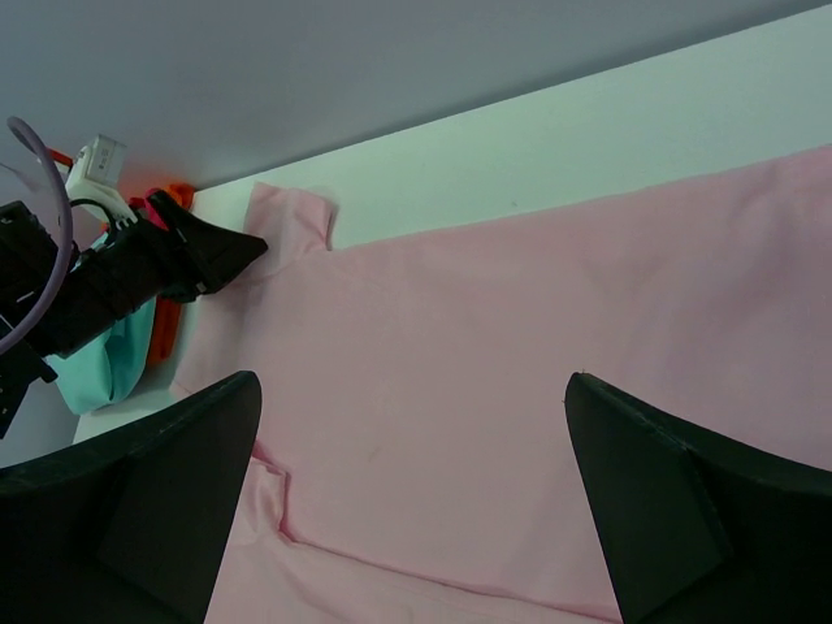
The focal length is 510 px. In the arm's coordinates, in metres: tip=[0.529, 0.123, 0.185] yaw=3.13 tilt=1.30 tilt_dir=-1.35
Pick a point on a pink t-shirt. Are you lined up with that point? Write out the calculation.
Pink t-shirt: at (414, 360)
Spot straight below the gripper: (606, 431)
Offset right in the image ≈ -0.133 m
Offset up in the image ≈ 0.060 m
Image right, in the arm's axes = (cos(yaw), sin(yaw)) = (cos(3.13), sin(3.13)) = (-1.000, 0.012)
Image up, in the arm's axes = (-sin(yaw), cos(yaw)) = (-0.012, -1.000)
Move = offset right · image right + offset up · image up = -0.133 · (-1.000, 0.012) + 0.060 · (-0.012, -1.000) = (0.132, -0.062) m
Goal = tip + move = (0.529, 0.123) + (0.132, -0.062) = (0.661, 0.061) m
Length of the move = √(0.132² + (-0.062)²) = 0.146 m
Lined up (within 0.02 m)? 0.146 ≥ 0.02, so no
